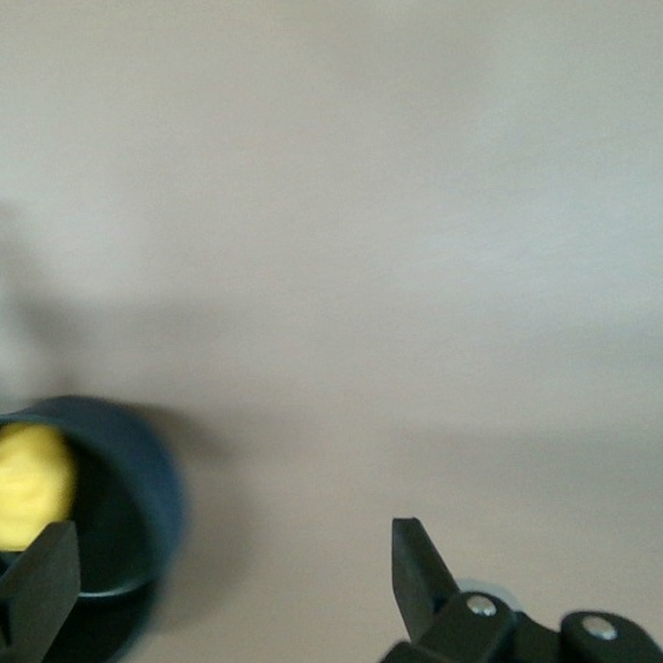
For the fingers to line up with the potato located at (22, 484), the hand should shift 0.136 meters to the left.
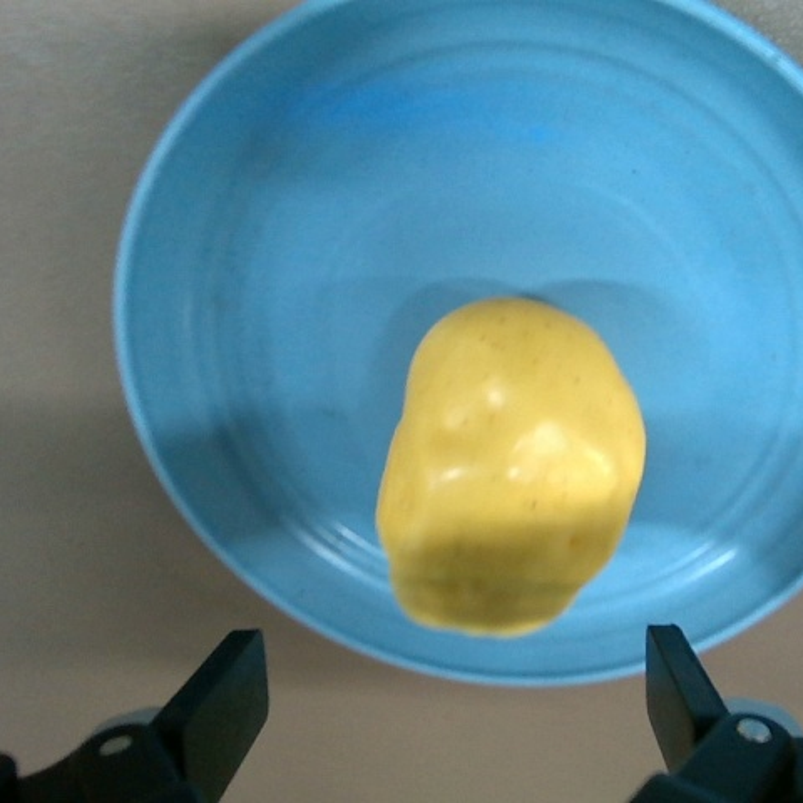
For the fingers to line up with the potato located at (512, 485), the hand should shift 0.014 meters to the right.
